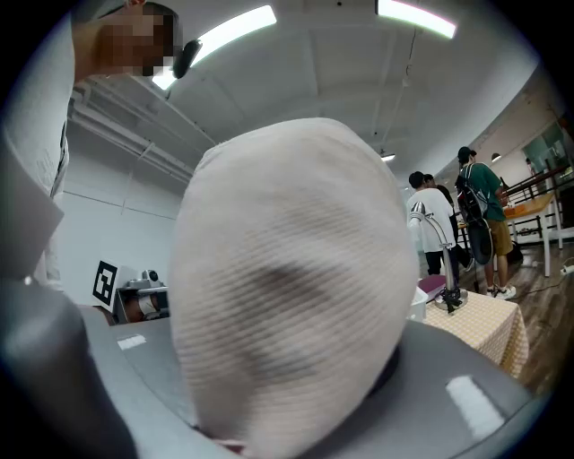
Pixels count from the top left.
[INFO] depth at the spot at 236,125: 2.1 m
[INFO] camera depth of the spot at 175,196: 2.0 m
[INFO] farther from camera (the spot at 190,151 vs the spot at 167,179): the spot at 190,151
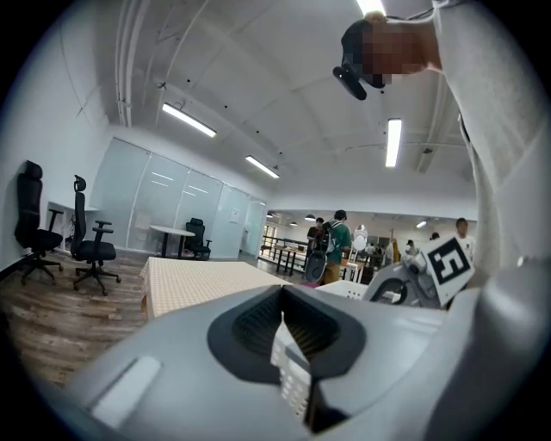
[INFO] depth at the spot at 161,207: 2.4 m
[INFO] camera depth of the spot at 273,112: 2.4 m
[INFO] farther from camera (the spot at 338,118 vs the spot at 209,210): the spot at 209,210
